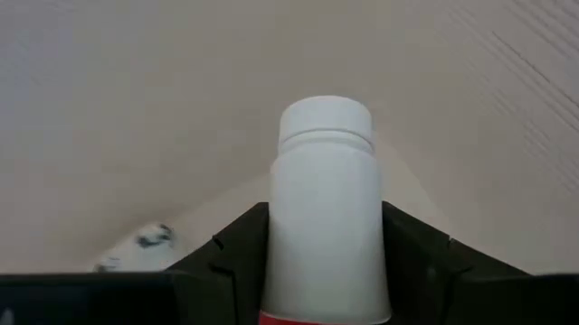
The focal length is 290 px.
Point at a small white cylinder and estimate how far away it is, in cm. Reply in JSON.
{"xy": [327, 288], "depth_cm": 7.8}
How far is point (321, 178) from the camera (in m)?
0.090
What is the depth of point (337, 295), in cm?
7.7
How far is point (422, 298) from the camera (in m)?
0.071
